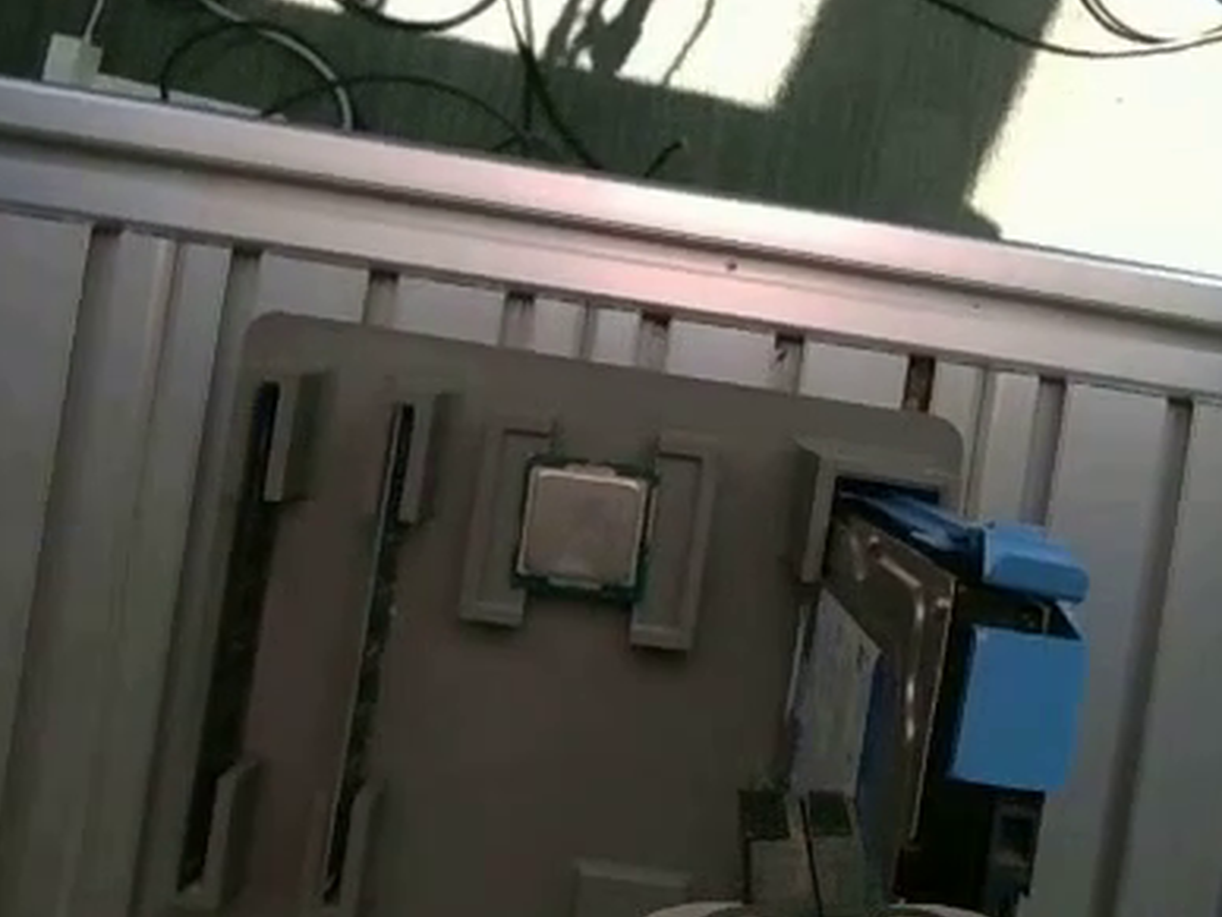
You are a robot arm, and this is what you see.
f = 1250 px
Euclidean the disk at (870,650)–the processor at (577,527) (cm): 11.1
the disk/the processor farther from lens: processor
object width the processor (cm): 3.5
